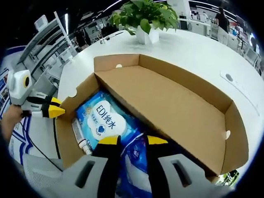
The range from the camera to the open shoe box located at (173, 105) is 5 inches.
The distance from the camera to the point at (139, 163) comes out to 4 inches.
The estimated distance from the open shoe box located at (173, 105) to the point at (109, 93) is 6 inches.
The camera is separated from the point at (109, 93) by 8 inches.
